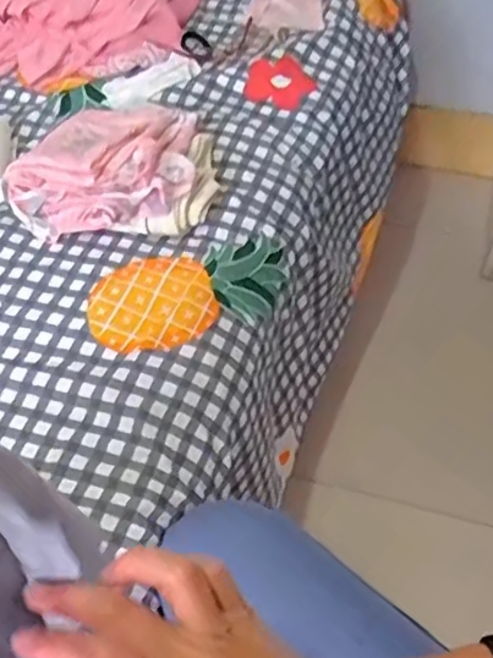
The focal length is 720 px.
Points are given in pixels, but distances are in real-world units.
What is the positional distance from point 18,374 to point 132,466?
14.3cm

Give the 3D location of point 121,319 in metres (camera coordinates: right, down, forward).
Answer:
(-0.120, -0.008, 0.685)

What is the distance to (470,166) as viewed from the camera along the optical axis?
1526mm

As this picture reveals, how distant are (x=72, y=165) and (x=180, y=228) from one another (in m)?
0.12

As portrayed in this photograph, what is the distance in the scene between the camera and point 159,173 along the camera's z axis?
762 millimetres

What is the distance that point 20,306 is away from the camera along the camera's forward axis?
694mm

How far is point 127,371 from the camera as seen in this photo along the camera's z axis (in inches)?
25.16

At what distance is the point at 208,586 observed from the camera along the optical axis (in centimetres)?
31.4

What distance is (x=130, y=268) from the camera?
28.77 inches

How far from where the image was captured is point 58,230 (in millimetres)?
755

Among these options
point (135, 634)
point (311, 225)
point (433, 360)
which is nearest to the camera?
point (135, 634)

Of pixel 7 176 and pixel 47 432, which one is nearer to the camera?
pixel 47 432

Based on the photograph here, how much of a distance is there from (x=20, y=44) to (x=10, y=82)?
67 millimetres

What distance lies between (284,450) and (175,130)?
399 mm

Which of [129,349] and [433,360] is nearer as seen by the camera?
[129,349]

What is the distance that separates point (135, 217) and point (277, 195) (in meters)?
0.17

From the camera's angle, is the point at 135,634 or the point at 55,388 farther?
the point at 55,388

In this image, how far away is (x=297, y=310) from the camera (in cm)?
84.3

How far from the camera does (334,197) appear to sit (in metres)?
0.95

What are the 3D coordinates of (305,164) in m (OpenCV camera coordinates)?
(0.068, -0.193, 0.883)

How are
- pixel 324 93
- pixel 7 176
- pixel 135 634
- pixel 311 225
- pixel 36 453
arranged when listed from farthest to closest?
pixel 324 93, pixel 311 225, pixel 7 176, pixel 36 453, pixel 135 634

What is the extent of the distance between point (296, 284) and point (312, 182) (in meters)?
0.13

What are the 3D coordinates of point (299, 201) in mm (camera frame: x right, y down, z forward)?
(58, -144, 841)
